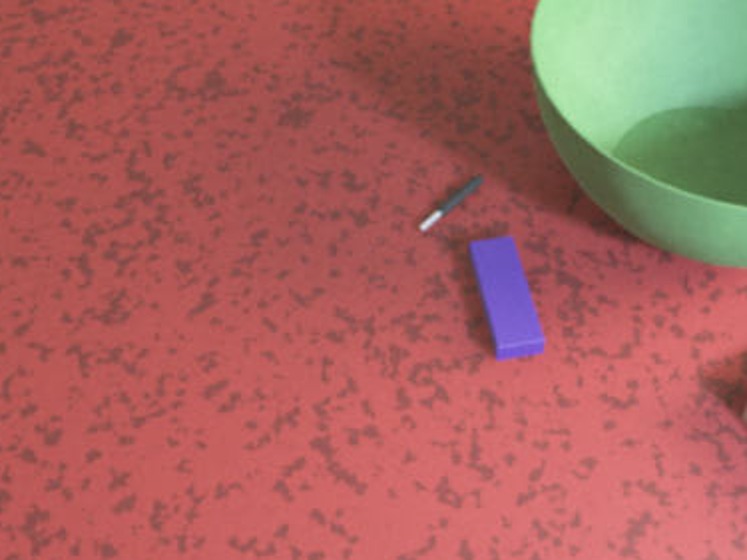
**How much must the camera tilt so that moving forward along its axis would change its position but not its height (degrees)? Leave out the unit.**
53

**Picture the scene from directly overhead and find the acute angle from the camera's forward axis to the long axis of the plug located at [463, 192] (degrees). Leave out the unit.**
49

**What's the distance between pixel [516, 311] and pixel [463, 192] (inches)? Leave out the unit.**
4.0

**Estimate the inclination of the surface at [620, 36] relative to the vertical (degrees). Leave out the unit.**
31

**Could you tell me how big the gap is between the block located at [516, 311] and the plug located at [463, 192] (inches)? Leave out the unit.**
1.2

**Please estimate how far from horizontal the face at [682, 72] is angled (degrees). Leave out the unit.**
49

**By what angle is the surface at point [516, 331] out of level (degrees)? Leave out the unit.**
0

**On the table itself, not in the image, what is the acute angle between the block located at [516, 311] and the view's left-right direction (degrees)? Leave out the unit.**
81

